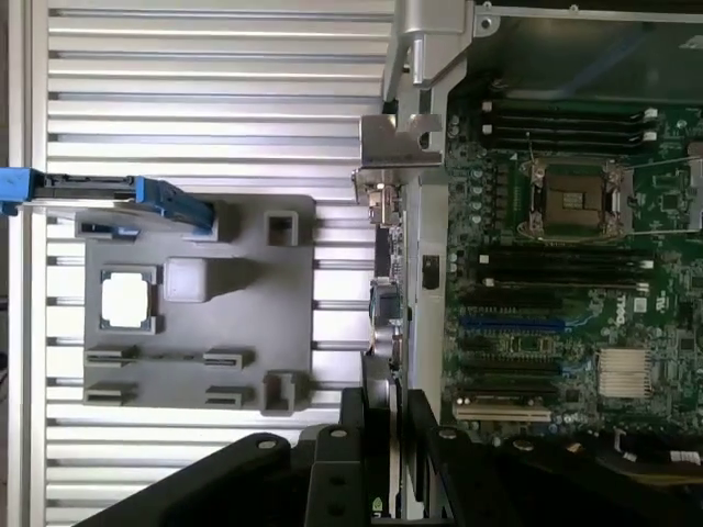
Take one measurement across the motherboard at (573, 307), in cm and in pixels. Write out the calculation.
True size ~ 30.5 cm
Opposite edges: (573, 101), (573, 432)
Size in the image = 432 - 101 = 331 px
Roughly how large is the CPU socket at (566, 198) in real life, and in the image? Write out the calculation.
True size ~ 8.5 cm
Opposite edges: (530, 197), (627, 200)
Size in the image = sqrt((627 - 530)**2 + (200 - 197)**2) = 97 px
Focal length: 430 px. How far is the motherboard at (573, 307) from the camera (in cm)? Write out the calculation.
Depth = focal length * true size / size in the image = 430 * 30.5 / 331 = 39.6 cm
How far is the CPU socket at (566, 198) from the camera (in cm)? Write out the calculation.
Depth = focal length * true size / size in the image = 430 * 8.5 / 97 = 37.7 cm
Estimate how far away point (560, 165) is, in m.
0.39
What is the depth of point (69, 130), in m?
0.42
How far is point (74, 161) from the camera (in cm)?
42.0
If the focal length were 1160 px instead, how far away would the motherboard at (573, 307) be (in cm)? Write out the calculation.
Depth = focal length * true size / size in the image = 1160 * 30.5 / 331 = 106.9 cm
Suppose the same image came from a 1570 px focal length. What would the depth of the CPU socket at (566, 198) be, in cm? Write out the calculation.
Depth = focal length * true size / size in the image = 1570 * 8.5 / 97 = 137.6 cm
